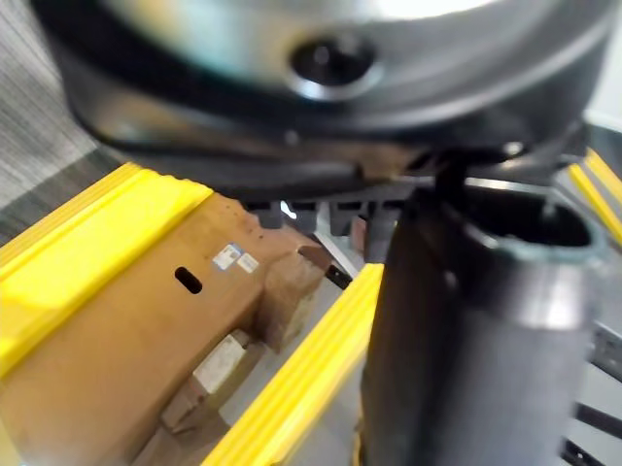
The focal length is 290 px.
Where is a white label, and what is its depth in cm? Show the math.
Location: (229, 254)
Edge pixels: (217, 266), (237, 247)
Size in pixels = √((237 - 217)² + (266 - 247)²) = 28 px
True size ≈ 5.6 cm
Depth = focal length · true size / size in pixels = 290 · 5.6 / 28 = 58.0 cm
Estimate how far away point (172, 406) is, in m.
0.522
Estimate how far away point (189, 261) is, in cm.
62.0
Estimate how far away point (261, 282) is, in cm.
58.5
